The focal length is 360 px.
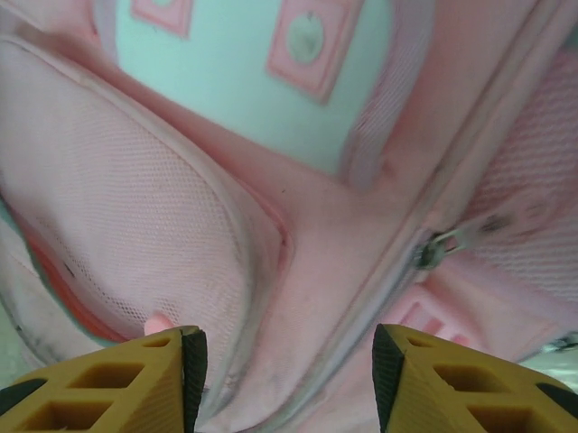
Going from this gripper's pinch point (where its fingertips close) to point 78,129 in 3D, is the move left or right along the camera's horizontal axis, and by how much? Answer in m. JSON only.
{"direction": "left", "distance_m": 0.097}

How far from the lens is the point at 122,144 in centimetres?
15.1

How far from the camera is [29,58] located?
0.557 ft

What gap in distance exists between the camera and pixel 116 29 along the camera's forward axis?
133mm

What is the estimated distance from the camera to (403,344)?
0.255 feet

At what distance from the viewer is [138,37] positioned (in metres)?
0.129

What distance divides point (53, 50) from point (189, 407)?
17.1 cm

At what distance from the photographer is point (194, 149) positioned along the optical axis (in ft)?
0.453

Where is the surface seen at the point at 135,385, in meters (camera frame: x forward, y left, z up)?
(0.062, 0.027, -0.030)

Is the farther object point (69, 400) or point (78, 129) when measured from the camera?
point (78, 129)

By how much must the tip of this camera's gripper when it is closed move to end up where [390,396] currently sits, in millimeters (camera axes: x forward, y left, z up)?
(-14, -23, -7)

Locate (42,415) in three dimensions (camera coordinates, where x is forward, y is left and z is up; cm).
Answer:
(5.6, 3.9, -3.2)

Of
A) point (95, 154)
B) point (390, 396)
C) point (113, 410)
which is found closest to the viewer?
point (113, 410)

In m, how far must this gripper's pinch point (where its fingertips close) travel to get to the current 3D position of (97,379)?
0.045

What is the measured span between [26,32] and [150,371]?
0.186m

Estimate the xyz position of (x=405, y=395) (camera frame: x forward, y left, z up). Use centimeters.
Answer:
(7.0, -2.4, -3.6)

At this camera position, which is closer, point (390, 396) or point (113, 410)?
point (113, 410)

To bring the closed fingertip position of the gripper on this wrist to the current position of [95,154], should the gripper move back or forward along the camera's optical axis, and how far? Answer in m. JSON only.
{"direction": "forward", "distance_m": 0.067}

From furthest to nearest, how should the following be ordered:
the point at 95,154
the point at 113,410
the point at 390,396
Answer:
the point at 95,154, the point at 390,396, the point at 113,410

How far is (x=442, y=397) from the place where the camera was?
0.059m

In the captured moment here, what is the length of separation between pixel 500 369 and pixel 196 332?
6.6 centimetres

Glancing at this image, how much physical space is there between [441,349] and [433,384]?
15 millimetres

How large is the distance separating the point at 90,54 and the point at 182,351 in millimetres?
142

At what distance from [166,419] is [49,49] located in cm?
17.6

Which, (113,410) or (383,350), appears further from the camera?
(383,350)

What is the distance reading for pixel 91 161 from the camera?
0.534 feet

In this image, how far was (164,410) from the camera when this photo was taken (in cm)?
6.7
